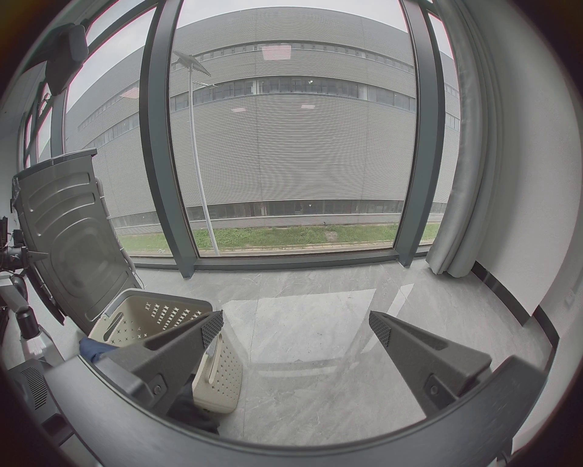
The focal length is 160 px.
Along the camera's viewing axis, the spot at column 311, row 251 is 1058 mm out.
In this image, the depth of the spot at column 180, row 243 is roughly 830 mm.
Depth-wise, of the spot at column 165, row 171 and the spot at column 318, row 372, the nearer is the spot at column 318, row 372.
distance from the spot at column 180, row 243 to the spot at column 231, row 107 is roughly 805 mm
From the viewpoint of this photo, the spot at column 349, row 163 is 802 mm away.
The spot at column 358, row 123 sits 701 mm from the camera.
